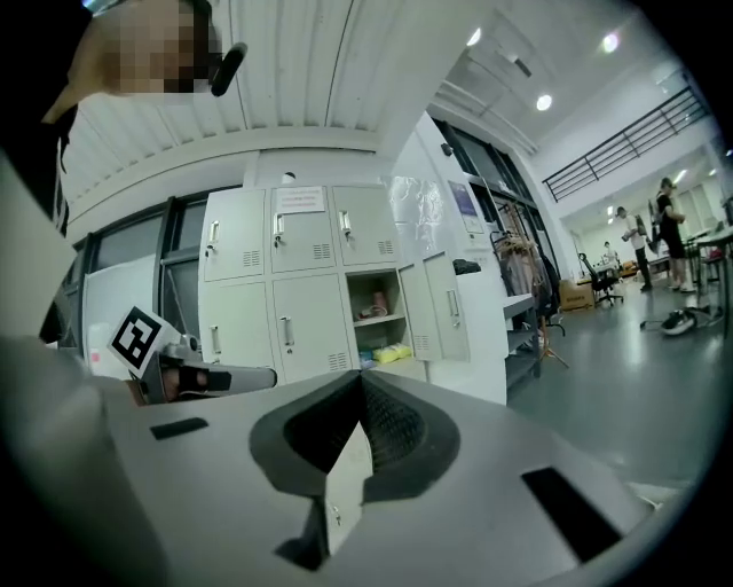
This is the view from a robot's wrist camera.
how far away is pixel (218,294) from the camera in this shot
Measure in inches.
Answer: Approximately 22.1in.
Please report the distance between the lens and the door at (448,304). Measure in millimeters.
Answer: Approximately 606mm.
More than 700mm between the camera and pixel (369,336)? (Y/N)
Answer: Y.
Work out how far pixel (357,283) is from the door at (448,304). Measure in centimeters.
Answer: Approximately 55.6cm.
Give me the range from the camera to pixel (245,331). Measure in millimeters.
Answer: Approximately 568mm.
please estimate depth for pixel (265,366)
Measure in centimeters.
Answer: Approximately 56.4cm.
